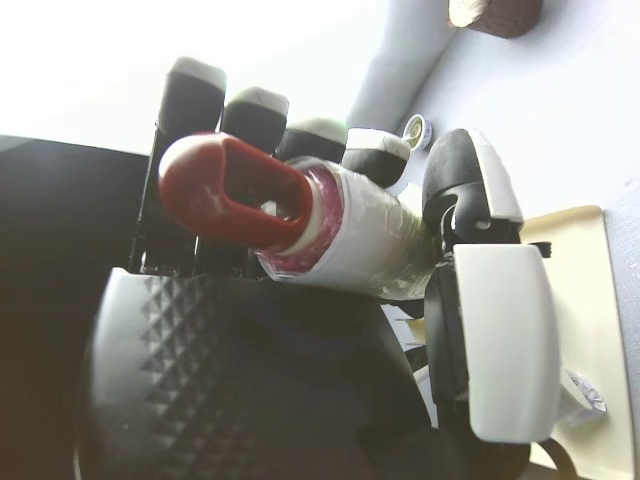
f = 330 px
depth at the spot at pixel x=594, y=315 (cm)	25.2
depth at the spot at pixel x=610, y=297 (cm)	24.5
depth at the spot at pixel x=565, y=51 (cm)	27.5
depth at the spot at pixel x=618, y=455 (cm)	23.3
depth at the spot at pixel x=613, y=376 (cm)	23.9
depth at the spot at pixel x=580, y=66 (cm)	26.3
